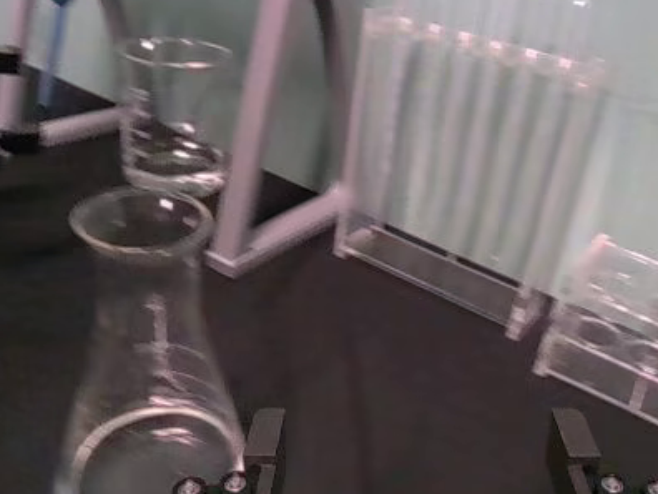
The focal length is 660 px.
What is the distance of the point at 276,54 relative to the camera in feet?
1.385

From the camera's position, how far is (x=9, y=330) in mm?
403

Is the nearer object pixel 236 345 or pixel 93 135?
pixel 236 345

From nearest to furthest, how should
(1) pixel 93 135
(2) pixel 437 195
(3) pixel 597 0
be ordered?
(3) pixel 597 0
(2) pixel 437 195
(1) pixel 93 135

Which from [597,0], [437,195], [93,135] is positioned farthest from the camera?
[93,135]

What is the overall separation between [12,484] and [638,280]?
380 mm

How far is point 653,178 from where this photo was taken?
1.346ft

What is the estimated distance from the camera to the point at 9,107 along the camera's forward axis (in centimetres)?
59.1

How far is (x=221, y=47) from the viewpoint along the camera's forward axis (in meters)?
0.567

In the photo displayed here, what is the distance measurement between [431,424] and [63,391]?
0.198 m

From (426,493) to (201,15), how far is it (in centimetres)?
49.1

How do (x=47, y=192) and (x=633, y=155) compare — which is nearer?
(x=633, y=155)

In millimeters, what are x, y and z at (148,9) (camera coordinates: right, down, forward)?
(-183, -243, 674)

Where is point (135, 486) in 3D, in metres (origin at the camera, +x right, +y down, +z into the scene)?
(-0.072, 0.089, 0.254)

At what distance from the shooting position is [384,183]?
0.510 m

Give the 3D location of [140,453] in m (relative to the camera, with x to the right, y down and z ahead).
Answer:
(-0.069, 0.076, 0.252)

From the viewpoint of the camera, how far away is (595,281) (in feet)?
1.451

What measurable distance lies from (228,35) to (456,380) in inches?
15.62

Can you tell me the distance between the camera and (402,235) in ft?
1.797

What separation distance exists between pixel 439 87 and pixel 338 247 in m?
0.143

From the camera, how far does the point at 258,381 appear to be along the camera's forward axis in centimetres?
38.2

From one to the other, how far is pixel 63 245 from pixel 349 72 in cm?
24.4
